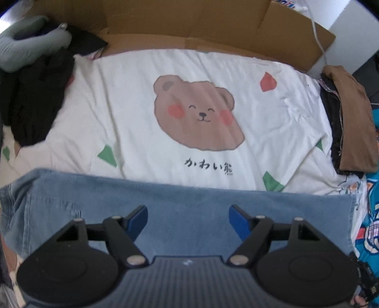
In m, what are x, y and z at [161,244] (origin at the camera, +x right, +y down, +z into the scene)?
(-0.050, 0.143, 0.300)

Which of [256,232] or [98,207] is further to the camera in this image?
[98,207]

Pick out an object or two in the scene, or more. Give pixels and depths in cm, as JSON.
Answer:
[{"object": "bear-print sheet", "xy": [133, 99], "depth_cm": 37.5}]

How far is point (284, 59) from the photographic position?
0.48m

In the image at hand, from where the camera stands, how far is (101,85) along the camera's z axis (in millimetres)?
368

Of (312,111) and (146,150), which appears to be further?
(312,111)

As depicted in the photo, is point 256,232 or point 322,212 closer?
point 256,232

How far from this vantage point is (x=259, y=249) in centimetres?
6.9

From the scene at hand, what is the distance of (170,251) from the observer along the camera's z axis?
298 millimetres

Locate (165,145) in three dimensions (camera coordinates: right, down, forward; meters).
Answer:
(-0.047, -0.041, 0.358)

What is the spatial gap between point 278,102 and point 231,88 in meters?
0.14

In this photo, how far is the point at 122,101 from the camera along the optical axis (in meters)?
0.37

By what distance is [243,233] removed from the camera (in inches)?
4.39

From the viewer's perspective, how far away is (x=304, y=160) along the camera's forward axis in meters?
0.38

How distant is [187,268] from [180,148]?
313 mm

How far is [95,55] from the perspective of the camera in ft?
1.30

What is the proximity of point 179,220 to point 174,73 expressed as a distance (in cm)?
34.4

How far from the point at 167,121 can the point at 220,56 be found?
27.2cm
